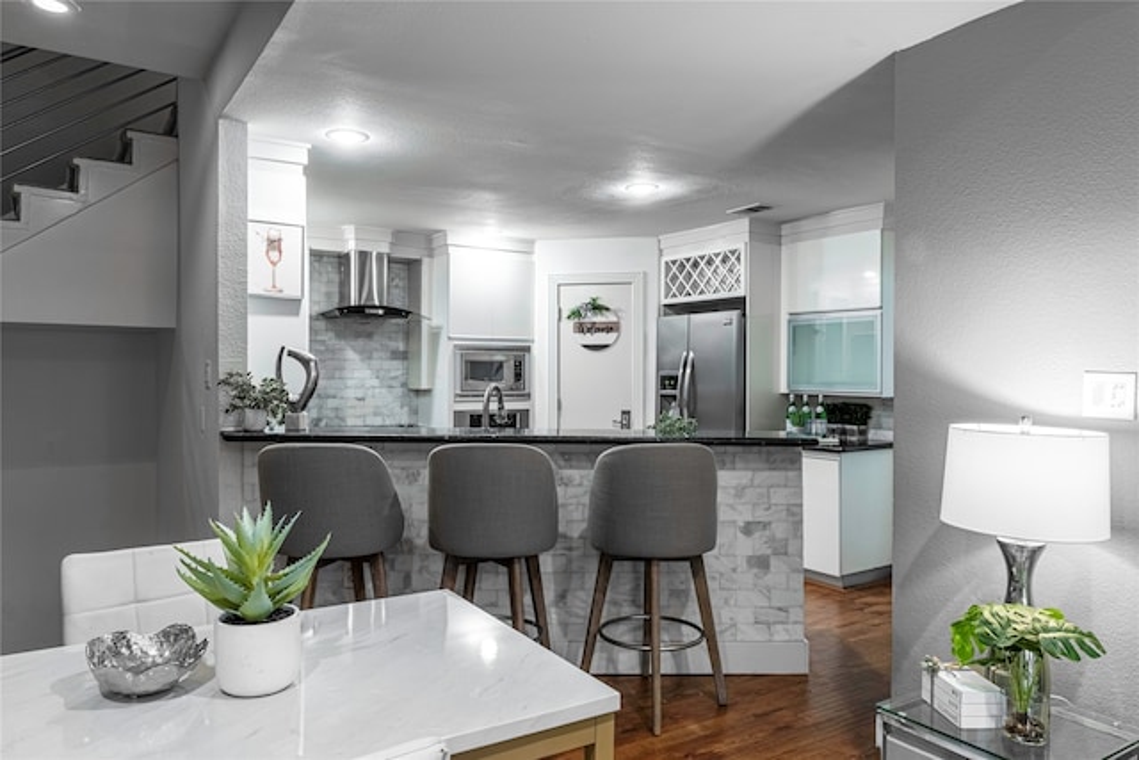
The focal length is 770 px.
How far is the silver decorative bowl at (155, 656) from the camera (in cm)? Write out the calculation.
Edges: (86, 660), (208, 646)
Real span: about 21.1 cm
Apparent span = sqrt((208 - 86)^2 + (660 - 646)^2) = 123 px
Depth = focal length * real span / apparent span = 770 * 21.1 / 123 = 132.1 cm
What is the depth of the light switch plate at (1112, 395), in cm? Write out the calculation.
Edges: (1082, 395), (1136, 395)
Real span: about 14.2 cm
Apparent span = 1136 - 1082 = 54 px
Depth = focal length * real span / apparent span = 770 * 14.2 / 54 = 202.5 cm
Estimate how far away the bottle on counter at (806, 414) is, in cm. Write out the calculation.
Edges: (806, 394), (806, 434)
Real span: about 27.7 cm
Apparent span = 434 - 394 = 40 px
Depth = focal length * real span / apparent span = 770 * 27.7 / 40 = 533.2 cm
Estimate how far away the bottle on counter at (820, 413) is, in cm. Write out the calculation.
Edges: (820, 393), (820, 437)
Real span: about 30.0 cm
Apparent span = 437 - 393 = 44 px
Depth = focal length * real span / apparent span = 770 * 30.0 / 44 = 525.0 cm
